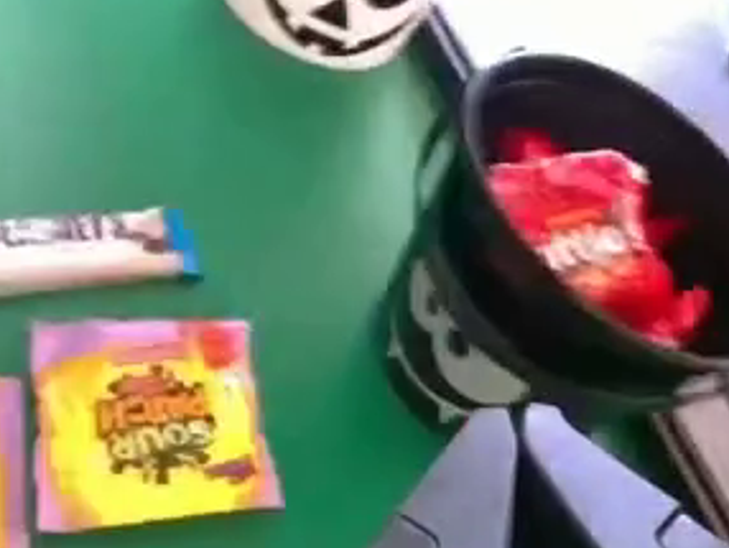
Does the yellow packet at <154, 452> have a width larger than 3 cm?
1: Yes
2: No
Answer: 1
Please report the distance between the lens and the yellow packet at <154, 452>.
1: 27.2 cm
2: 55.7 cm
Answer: 1
